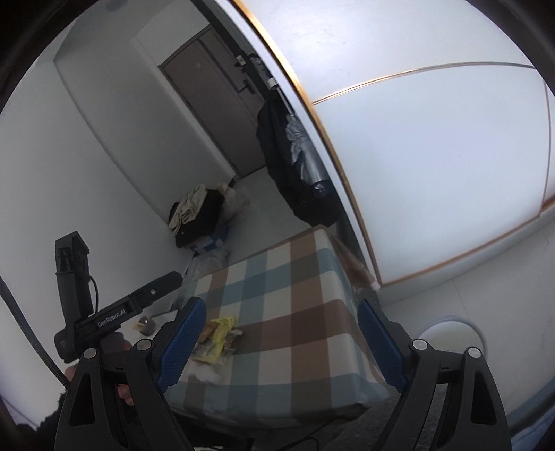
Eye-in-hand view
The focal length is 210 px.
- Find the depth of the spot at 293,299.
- 38.8 centimetres.
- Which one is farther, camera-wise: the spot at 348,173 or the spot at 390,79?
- The spot at 348,173 lies farther out.
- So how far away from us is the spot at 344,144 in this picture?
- The camera is 34.7 centimetres from the spot at 344,144.
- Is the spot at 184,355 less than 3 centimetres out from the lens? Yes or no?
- No.
